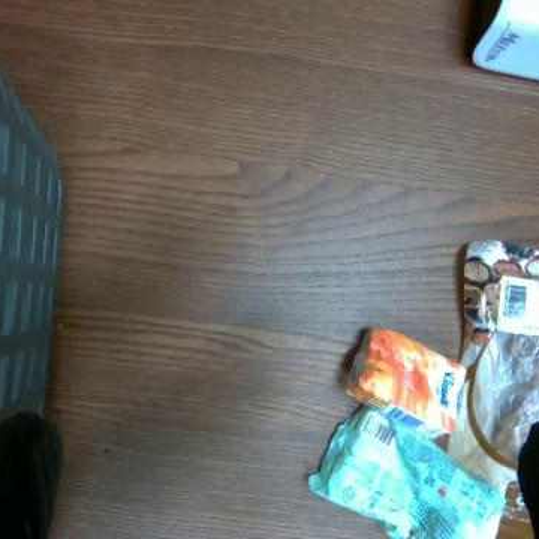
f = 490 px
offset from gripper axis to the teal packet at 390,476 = right: 7 cm / down: 20 cm
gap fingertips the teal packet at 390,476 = 27 cm
